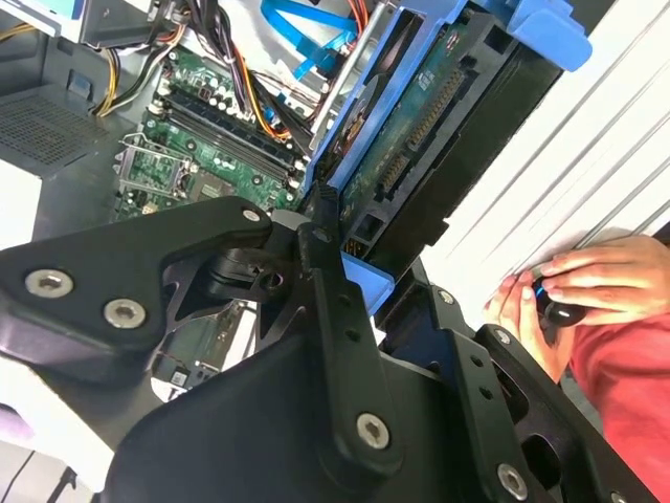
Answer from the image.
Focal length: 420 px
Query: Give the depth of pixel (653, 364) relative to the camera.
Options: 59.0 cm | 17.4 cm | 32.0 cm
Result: 59.0 cm
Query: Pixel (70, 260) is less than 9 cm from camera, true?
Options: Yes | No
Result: Yes
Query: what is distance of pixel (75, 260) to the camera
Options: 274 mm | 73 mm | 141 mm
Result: 73 mm
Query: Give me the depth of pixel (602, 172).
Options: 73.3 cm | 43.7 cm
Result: 43.7 cm
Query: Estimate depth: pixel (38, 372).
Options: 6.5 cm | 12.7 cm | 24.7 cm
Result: 6.5 cm
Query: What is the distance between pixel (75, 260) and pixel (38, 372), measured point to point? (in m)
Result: 0.019 m
